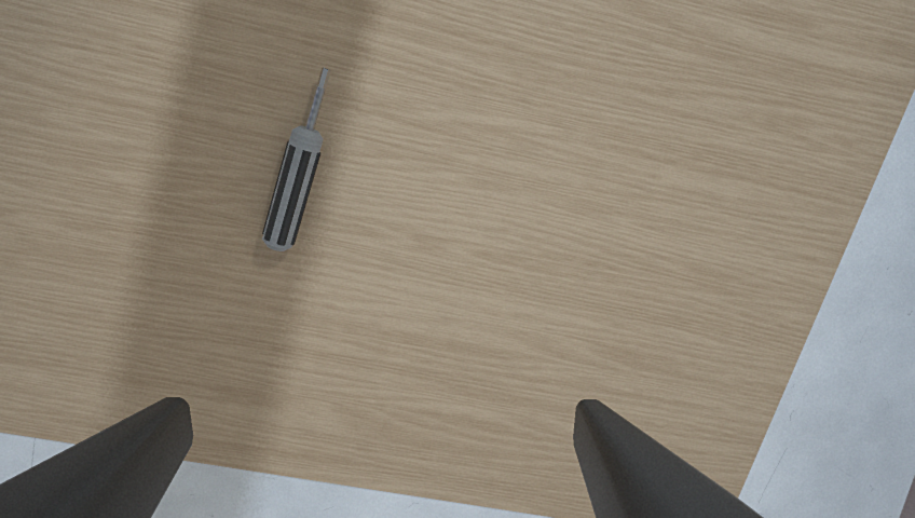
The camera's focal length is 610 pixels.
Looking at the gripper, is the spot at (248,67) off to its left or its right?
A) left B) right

A

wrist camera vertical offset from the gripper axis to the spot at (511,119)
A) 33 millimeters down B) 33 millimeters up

B

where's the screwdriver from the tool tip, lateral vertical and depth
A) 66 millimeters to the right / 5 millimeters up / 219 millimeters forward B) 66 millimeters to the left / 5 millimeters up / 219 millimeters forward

B

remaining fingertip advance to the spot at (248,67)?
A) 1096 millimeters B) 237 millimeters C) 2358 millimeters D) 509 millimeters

B

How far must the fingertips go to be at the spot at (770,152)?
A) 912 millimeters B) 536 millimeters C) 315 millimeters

C

